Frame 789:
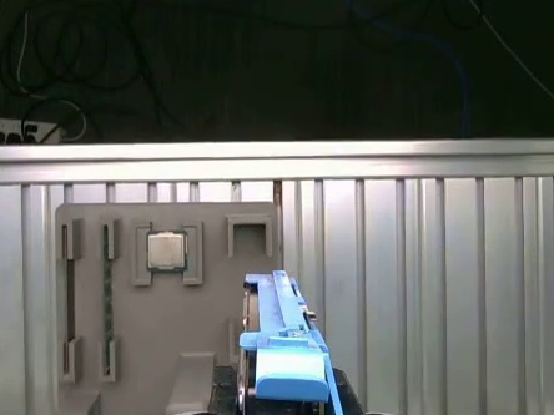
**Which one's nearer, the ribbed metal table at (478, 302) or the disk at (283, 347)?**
disk

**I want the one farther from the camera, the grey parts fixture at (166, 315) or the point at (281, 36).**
point at (281, 36)

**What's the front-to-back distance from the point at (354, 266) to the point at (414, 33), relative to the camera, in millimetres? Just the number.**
852

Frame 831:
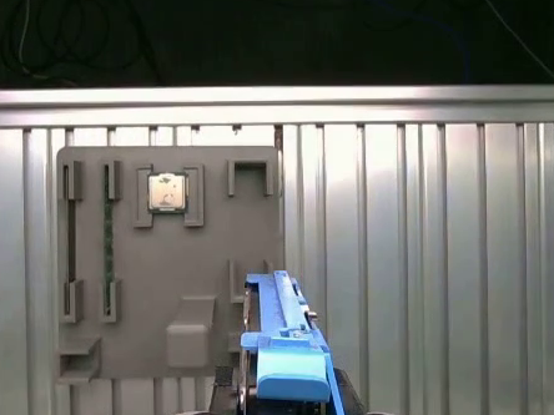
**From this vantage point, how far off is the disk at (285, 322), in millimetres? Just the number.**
163

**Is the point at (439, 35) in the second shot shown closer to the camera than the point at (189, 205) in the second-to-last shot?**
No.

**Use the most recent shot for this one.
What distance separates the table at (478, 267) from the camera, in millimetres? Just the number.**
489

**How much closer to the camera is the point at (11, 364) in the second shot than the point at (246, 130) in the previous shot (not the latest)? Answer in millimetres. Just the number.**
843

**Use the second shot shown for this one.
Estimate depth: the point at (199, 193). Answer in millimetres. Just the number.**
448

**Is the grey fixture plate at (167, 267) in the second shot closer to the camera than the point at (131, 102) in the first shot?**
Yes.

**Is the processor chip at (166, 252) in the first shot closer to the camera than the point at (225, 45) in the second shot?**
Yes.

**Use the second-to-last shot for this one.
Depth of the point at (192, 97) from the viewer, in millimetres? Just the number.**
1280

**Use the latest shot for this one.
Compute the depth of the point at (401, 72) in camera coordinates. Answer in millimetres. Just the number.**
1334

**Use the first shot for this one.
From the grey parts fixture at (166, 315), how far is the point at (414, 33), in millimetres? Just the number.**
1149

